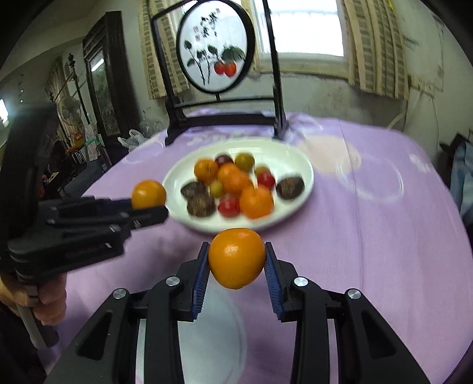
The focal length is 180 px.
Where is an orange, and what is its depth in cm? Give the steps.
Location: (237, 253)
Endpoints: (208, 258), (265, 258)
Apparent size = 265 - 208 = 57 px
Physical size ≈ 3.3 cm
Depth = focal length * physical size / apparent size = 180 * 3.3 / 57 = 10.4 cm
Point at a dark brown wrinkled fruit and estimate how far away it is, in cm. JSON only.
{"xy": [194, 188], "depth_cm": 28.6}
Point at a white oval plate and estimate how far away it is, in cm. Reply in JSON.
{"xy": [284, 160], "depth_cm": 33.3}
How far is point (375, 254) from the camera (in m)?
0.176
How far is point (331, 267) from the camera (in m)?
0.184
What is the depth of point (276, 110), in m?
0.404
